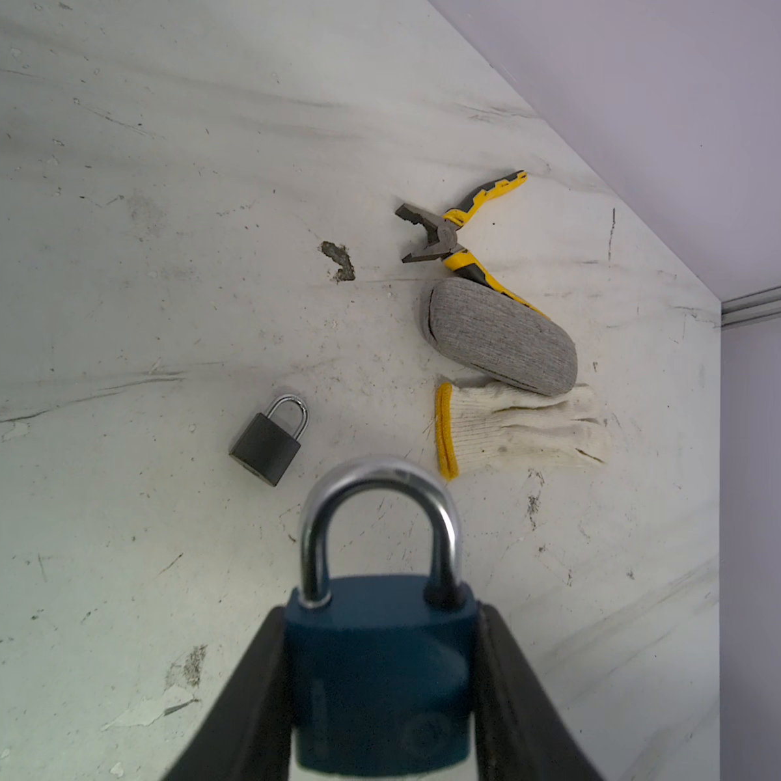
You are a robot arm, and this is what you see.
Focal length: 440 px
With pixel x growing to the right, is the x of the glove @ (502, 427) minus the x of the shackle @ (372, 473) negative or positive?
positive
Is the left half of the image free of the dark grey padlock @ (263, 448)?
no
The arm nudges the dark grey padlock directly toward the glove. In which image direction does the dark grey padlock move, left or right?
right
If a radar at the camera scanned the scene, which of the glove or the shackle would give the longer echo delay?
the glove
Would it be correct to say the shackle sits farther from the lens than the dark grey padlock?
no
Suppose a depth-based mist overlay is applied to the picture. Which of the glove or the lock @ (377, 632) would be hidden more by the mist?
the glove
